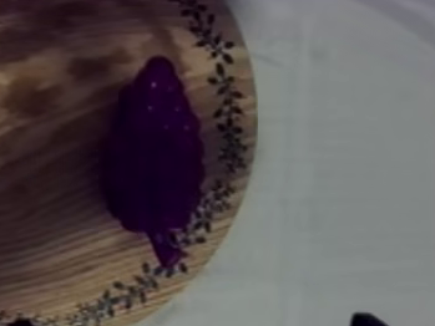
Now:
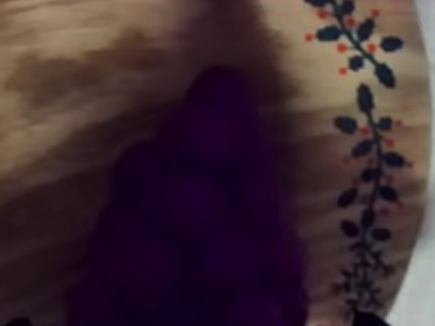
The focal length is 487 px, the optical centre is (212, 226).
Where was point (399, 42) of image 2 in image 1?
[232, 44]
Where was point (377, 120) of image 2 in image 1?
[226, 77]
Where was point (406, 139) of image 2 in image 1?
[242, 85]
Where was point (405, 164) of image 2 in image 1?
[243, 96]
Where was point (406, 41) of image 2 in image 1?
[236, 43]
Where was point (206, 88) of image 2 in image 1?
[153, 63]
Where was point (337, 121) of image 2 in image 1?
[208, 79]
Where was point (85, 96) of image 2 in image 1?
[101, 74]
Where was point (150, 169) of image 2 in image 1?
[135, 92]
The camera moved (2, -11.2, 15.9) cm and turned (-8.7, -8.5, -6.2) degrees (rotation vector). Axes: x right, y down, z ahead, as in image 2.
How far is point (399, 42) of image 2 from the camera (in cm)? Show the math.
In image 1: (232, 44)
Lens distortion: too large to triangulate
Depth by eye ≈ 12.6 cm
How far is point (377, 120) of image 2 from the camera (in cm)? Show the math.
In image 1: (226, 77)
Lens distortion: too large to triangulate
Depth by eye ≈ 13.4 cm
